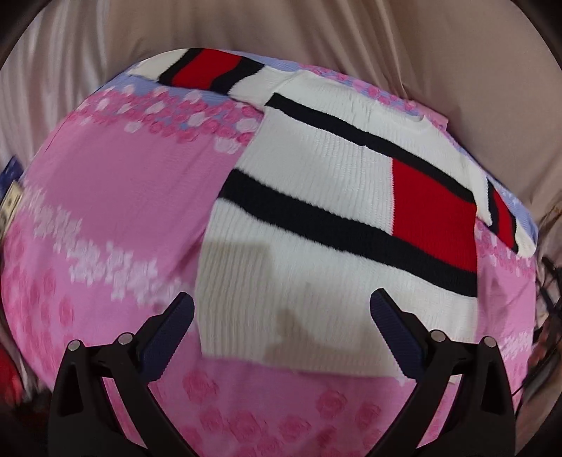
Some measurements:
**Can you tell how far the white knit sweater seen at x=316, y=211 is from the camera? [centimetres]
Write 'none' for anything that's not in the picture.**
24.3 cm

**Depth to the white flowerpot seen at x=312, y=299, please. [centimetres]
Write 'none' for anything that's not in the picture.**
none

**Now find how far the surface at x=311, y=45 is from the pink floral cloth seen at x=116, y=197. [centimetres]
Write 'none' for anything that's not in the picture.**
51.8 cm

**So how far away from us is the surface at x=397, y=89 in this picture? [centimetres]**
40.9 cm

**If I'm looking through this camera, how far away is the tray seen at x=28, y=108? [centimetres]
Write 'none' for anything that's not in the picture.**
none

